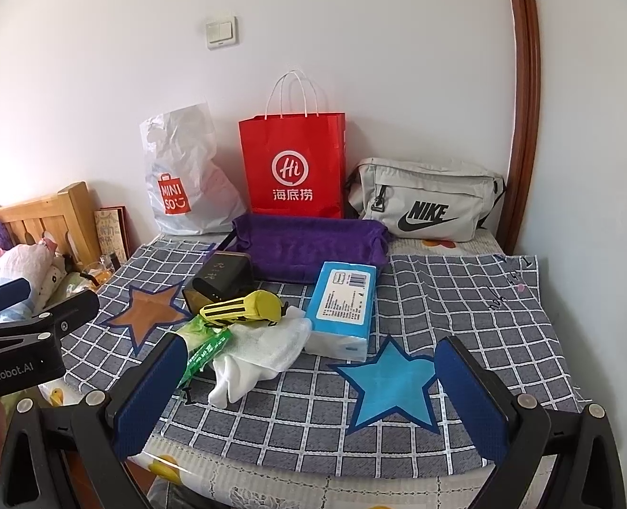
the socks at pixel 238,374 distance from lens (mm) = 329
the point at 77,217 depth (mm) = 820
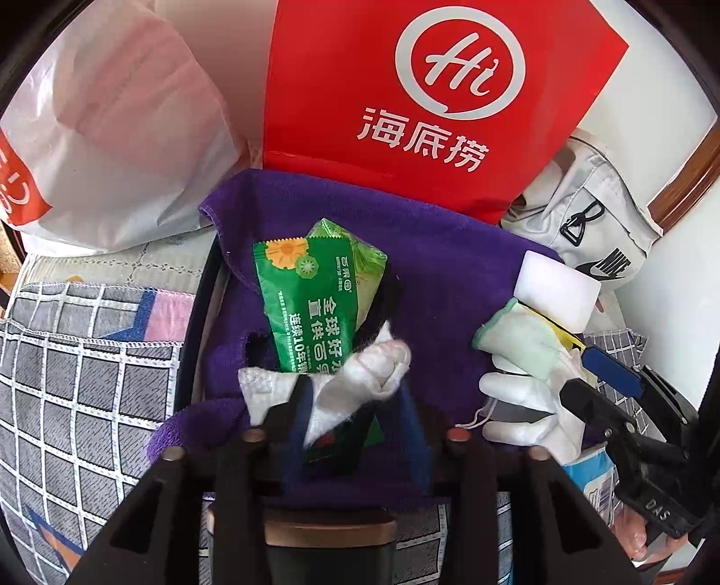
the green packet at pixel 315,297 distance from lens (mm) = 141
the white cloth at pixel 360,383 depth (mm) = 118
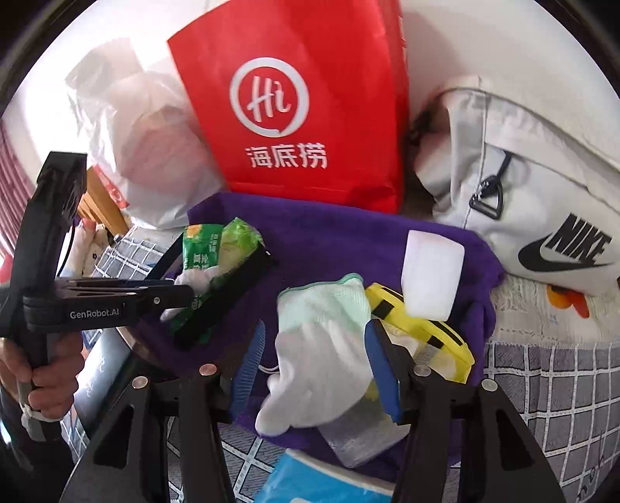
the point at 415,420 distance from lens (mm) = 57
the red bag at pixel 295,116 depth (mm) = 186
